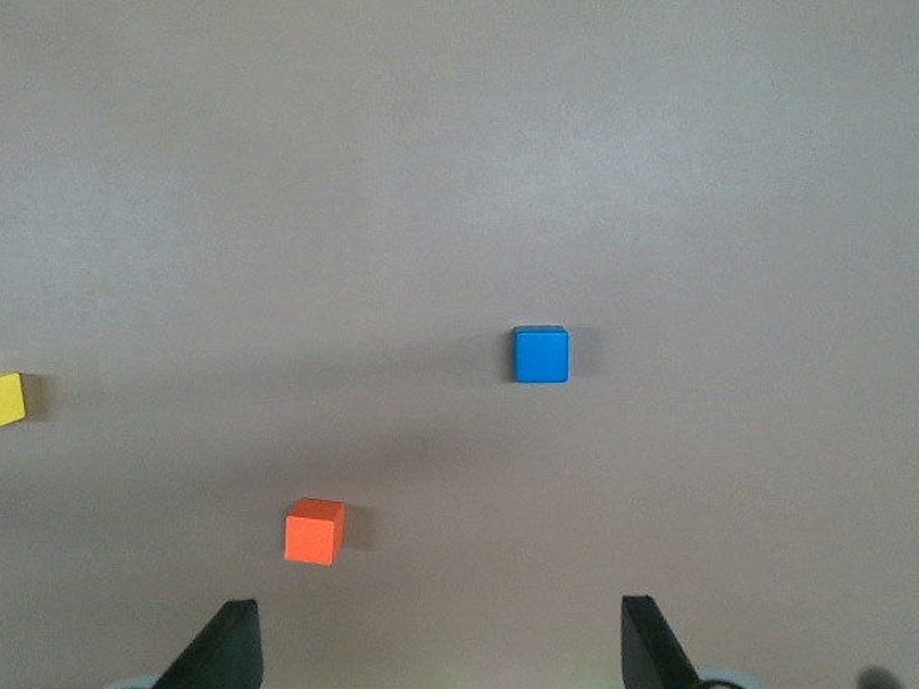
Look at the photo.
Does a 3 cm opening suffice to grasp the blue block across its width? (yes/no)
no
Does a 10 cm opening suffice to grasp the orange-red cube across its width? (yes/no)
yes
